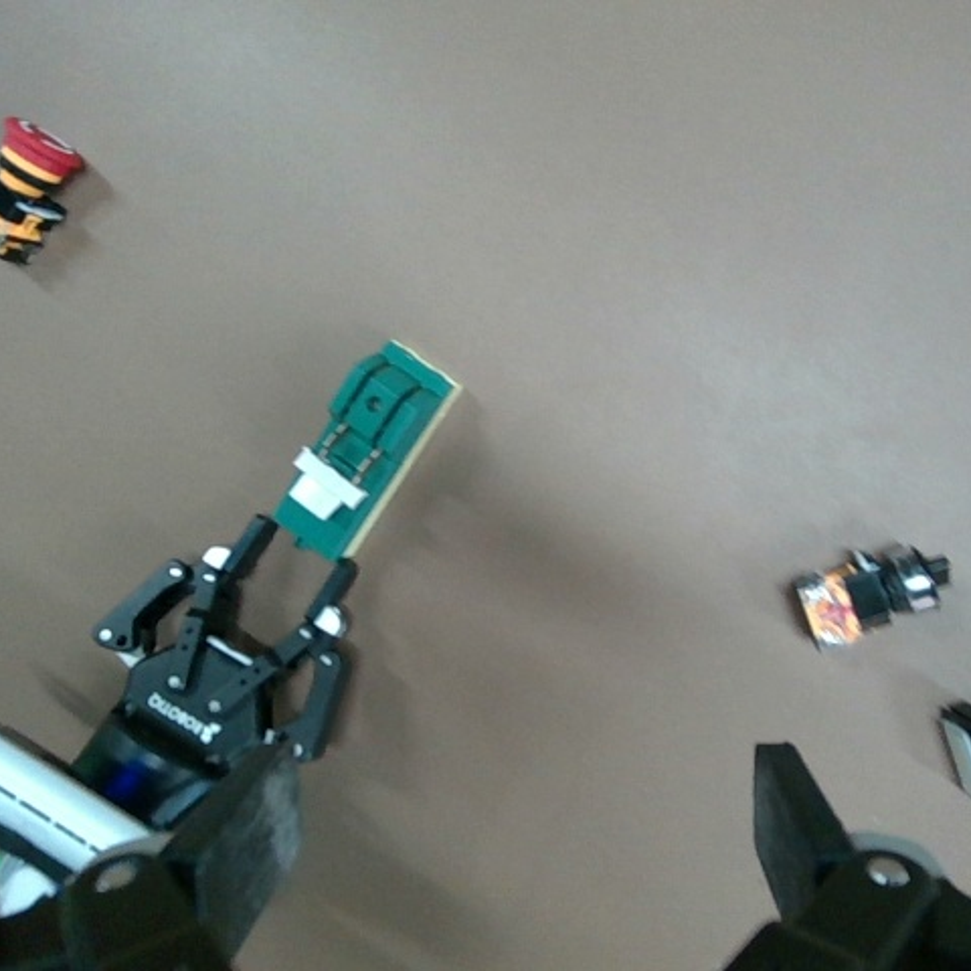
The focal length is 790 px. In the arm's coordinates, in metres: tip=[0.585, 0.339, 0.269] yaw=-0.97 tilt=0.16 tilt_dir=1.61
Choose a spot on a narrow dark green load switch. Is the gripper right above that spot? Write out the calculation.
Narrow dark green load switch: pixel (389, 405)
Going straight down, the gripper lands at: (613, 577)
Gap right in the image ≈ -0.111 m
Gap up in the image ≈ 0.095 m
Image right, in the arm's axes = (cos(yaw), sin(yaw)) = (cos(-0.97), sin(-0.97)) = (0.565, -0.825)
Image up, in the arm's axes = (-sin(yaw), cos(yaw)) = (0.825, 0.565)
Move = gap right · image right + gap up · image up = -0.111 · (0.565, -0.825) + 0.095 · (0.825, 0.565) = (0.016, 0.145) m
Target = tip + move = (0.585, 0.339) + (0.016, 0.145) = (0.601, 0.484) m
Length of the move = √(0.016² + 0.145²) = 0.146 m
Lined up (within 0.02 m)? 0.146 ≥ 0.02, so no
